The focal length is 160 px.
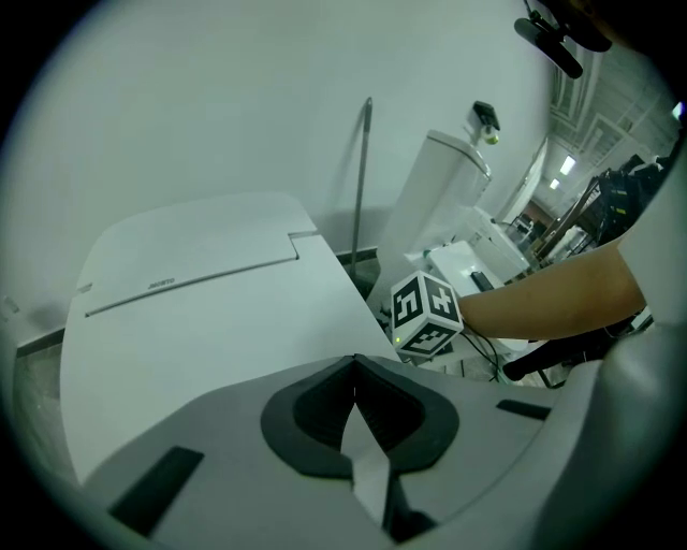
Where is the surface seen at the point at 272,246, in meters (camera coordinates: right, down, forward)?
(-0.111, -0.042, 0.220)

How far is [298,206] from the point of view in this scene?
30.4 centimetres

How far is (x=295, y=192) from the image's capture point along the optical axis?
0.54 m

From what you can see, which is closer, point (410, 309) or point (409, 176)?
point (410, 309)

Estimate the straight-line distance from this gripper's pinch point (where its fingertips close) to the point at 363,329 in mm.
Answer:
76

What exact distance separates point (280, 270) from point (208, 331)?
10.9 cm

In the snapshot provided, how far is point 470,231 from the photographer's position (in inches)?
46.77

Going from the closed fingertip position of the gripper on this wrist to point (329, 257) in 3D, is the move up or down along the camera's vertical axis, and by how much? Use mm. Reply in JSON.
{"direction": "up", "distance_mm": 81}

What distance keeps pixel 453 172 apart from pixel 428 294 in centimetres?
35.5

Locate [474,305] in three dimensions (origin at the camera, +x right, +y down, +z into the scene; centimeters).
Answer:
(17.7, 4.2, 19.3)

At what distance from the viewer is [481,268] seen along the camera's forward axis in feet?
1.77

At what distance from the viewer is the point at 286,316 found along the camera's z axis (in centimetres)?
16.7

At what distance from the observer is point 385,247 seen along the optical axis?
1.888 feet

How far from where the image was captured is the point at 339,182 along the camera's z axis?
0.60 metres

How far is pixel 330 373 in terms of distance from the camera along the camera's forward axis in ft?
0.27

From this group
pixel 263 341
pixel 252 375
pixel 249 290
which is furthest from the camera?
pixel 249 290

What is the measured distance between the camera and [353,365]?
0.324 feet

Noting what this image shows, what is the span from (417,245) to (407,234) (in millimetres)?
46

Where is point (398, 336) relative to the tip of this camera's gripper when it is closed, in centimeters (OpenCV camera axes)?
(5.2, 2.1, 7.6)

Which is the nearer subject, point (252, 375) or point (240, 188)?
point (252, 375)

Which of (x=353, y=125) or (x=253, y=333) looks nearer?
(x=253, y=333)

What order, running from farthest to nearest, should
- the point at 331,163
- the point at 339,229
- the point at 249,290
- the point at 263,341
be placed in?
the point at 339,229
the point at 331,163
the point at 249,290
the point at 263,341

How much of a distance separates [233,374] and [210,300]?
84 millimetres

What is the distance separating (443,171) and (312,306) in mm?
440

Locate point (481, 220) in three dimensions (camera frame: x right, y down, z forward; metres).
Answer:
(1.106, -0.461, 1.102)

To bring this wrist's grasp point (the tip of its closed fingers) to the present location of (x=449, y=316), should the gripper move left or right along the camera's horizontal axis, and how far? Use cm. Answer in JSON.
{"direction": "right", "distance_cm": 10.6}

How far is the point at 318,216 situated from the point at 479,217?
1.33 m
